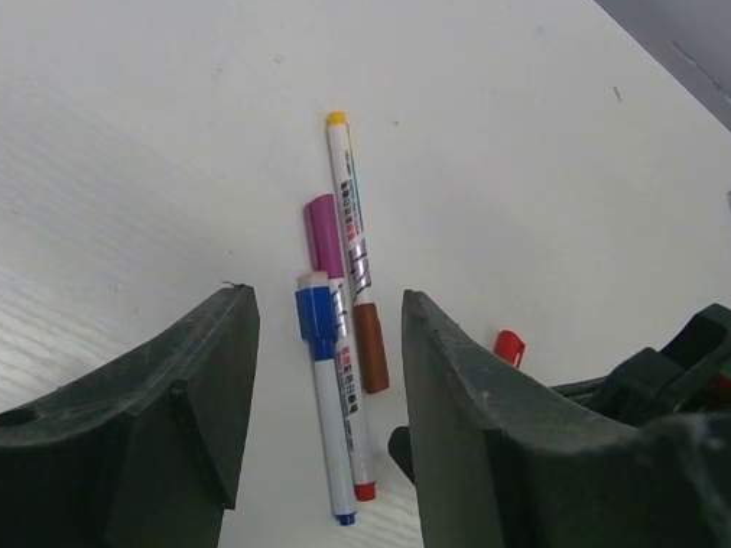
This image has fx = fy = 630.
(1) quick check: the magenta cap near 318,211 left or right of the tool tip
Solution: left
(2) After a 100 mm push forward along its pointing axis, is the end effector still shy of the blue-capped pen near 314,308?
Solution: nope
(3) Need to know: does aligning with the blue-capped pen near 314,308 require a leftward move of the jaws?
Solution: yep
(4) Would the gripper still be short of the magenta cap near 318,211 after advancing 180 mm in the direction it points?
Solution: nope
